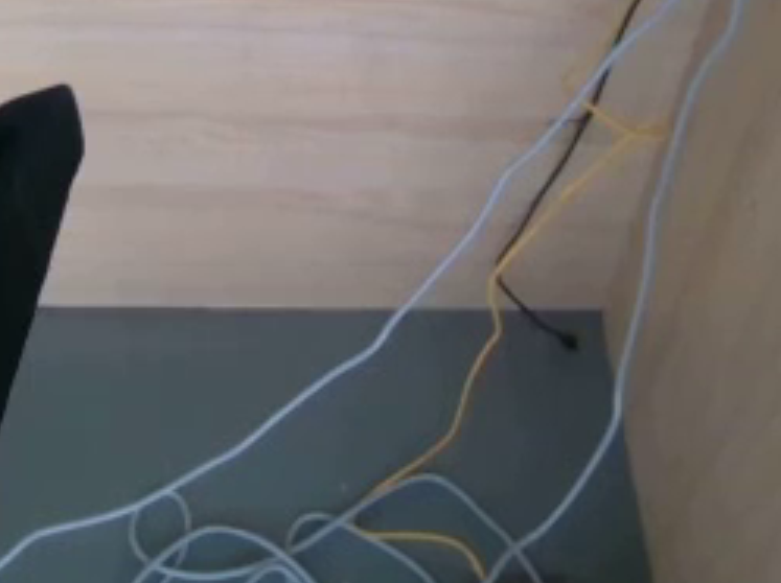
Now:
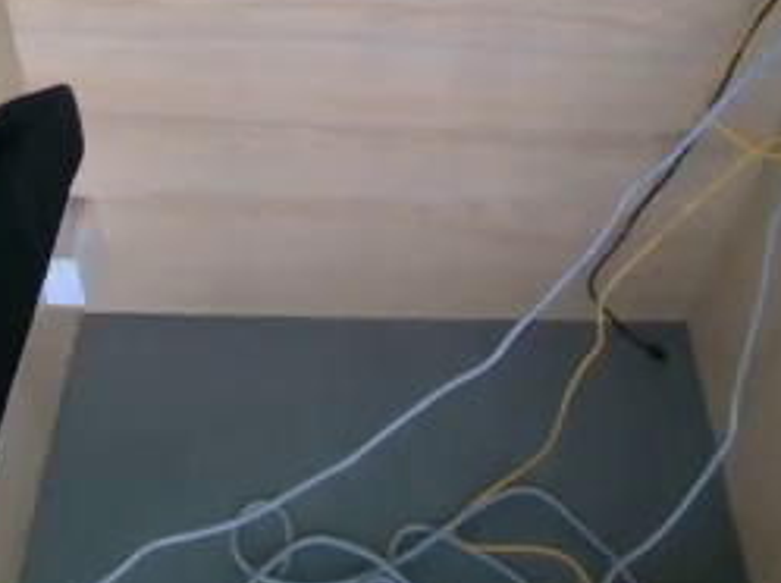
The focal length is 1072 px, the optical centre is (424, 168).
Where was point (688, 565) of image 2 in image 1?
[587, 550]
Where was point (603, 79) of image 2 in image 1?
[486, 65]
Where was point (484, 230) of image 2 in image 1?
[385, 218]
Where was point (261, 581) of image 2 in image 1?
[157, 570]
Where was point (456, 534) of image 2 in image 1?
[354, 522]
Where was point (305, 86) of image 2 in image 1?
[189, 75]
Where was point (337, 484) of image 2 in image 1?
[238, 472]
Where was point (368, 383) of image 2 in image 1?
[275, 373]
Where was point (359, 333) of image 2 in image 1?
[268, 324]
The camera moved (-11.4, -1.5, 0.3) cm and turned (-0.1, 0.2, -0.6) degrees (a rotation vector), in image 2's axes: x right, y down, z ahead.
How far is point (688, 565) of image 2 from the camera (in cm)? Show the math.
Match in image 1: (587, 550)
Lens distortion: small
Without the rotation = (587, 550) rotated by (0.1, -0.2, 0.6) degrees = (579, 549)
Shift in x = 579 - 688 = -109 px
Pixels from centre = 579 - 424 = 155 px
Depth = (focal length * move right - pixels from centre * move ahead) / shift = (1072 * (-11.4) - 155 * 0.3) / (-109) = (-12220.8 - 46.5) / (-109) = -12267.3 / (-109) = 112.5 cm
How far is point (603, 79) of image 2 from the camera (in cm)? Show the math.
Match in image 1: (486, 65)
Lens distortion: small
Without the rotation = (486, 65) rotated by (0.1, -0.2, 0.6) degrees = (483, 64)
Shift in x = 483 - 603 = -120 px
Pixels from centre = 483 - 424 = 59 px
Depth = (focal length * move right - pixels from centre * move ahead) / shift = (1072 * (-11.4) - 59 * 0.3) / (-120) = (-12220.8 - 17.7) / (-120) = -12238.5 / (-120) = 102.0 cm
